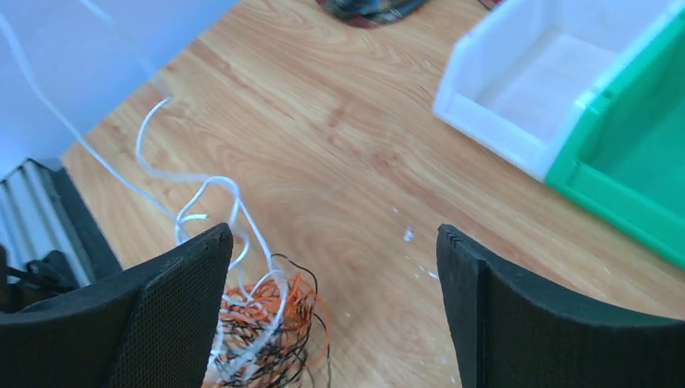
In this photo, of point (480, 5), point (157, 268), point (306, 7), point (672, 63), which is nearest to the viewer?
point (157, 268)

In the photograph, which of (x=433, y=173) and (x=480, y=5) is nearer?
(x=433, y=173)

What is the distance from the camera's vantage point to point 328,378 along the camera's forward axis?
32.1 cm

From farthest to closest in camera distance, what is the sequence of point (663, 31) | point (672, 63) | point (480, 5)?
1. point (480, 5)
2. point (672, 63)
3. point (663, 31)

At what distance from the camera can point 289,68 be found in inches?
20.27

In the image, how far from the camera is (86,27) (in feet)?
1.833

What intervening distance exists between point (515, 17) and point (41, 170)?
0.671m

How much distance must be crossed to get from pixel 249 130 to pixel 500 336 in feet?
1.435

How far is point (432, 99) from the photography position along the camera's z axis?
1.370ft

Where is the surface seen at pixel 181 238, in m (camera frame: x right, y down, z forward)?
(-0.175, 0.048, 0.438)

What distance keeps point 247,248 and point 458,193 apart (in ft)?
0.698

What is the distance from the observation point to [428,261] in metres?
0.339

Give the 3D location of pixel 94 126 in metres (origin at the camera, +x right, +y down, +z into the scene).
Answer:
(-0.395, -0.107, 0.635)

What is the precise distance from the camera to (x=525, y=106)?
14.85 inches

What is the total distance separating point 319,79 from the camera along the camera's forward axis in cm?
48.7

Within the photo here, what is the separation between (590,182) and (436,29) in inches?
10.62

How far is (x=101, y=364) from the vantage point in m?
0.072

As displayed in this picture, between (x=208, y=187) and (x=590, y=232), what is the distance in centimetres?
38.2

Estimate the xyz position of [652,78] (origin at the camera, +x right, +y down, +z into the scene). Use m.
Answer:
(0.240, -0.090, 0.299)

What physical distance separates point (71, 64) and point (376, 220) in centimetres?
51.1

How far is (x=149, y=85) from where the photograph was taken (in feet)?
1.953

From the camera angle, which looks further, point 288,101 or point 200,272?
point 288,101
